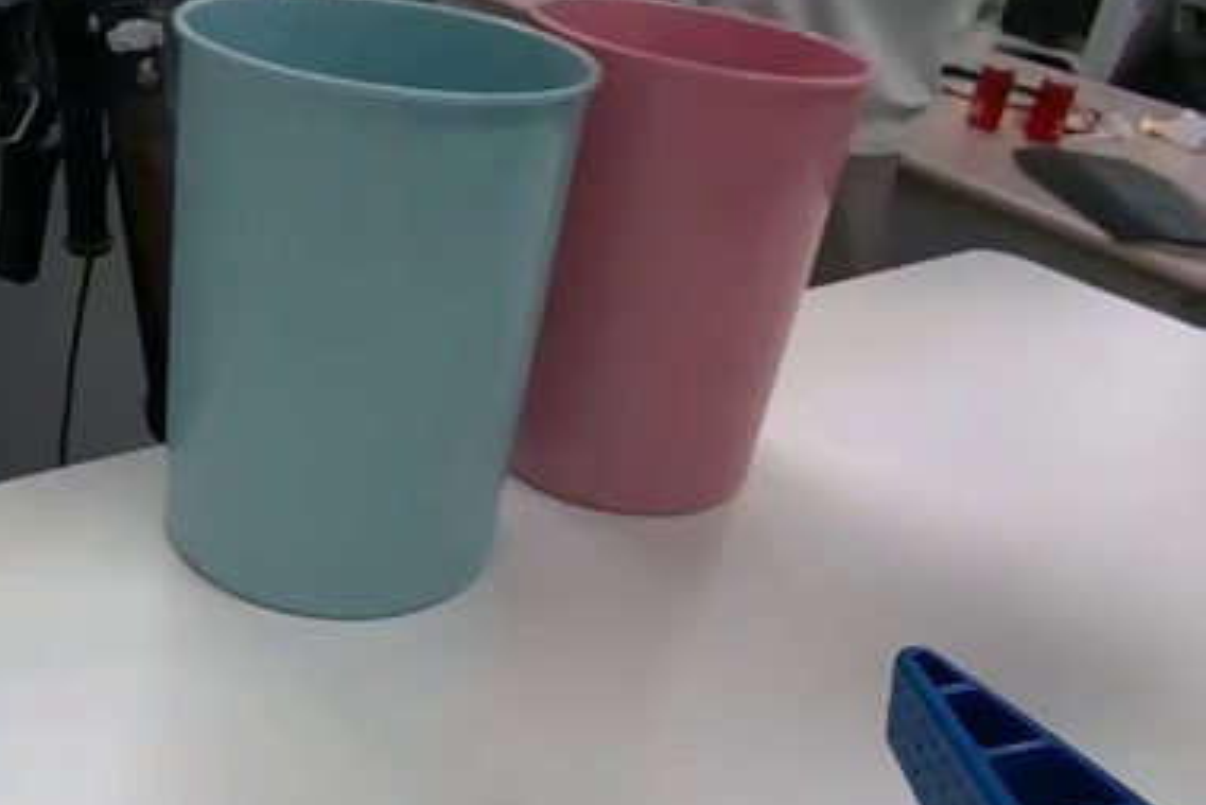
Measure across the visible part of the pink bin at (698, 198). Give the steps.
Physical span ≈ 24.8 cm
Opposite edges: (677, 513), (705, 11)
Span in pixels = sqrt((705 - 677)^2 + (513 - 11)^2) = 503 px
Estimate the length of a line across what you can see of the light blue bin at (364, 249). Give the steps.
Physical span ≈ 13.3 cm
Opposite edges: (175, 301), (538, 307)
Span in pixels = sqrt((538 - 175)^2 + (307 - 301)^2) = 363 px
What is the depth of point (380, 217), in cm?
40.6
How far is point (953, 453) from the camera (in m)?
0.713
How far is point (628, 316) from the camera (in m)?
0.548
